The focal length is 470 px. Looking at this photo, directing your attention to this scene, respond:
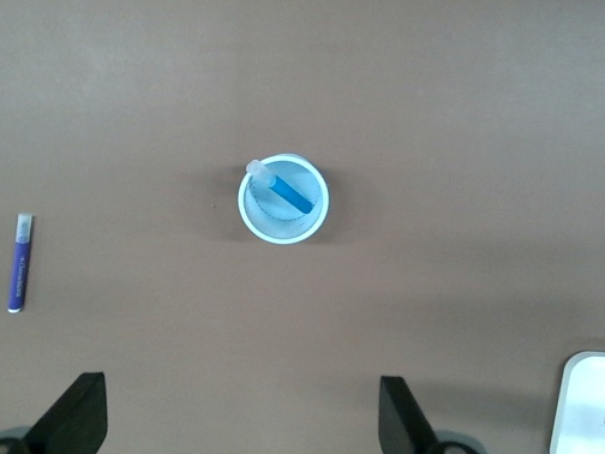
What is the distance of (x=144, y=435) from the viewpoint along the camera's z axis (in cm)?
62.7

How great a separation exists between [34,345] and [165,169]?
0.301m

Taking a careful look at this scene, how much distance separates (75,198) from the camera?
0.561m

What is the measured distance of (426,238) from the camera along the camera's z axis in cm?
57.0

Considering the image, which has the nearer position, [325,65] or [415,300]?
[325,65]

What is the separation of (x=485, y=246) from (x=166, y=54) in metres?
0.442

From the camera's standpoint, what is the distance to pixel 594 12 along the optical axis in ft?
1.700

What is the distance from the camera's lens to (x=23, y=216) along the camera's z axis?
0.561 m

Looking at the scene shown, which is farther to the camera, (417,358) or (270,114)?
(417,358)

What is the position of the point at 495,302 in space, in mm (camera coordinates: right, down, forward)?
(237, 92, 586)

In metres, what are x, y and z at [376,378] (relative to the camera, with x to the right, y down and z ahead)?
(0.094, 0.196, 0.607)

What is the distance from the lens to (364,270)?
578 millimetres

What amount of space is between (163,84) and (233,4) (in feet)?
0.398

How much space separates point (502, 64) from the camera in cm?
52.9

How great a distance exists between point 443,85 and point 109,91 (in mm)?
389

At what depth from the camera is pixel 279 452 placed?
63.0cm

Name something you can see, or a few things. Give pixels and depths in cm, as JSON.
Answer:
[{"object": "bright blue marker", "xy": [286, 192], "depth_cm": 49.9}]

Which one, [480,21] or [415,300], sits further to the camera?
[415,300]
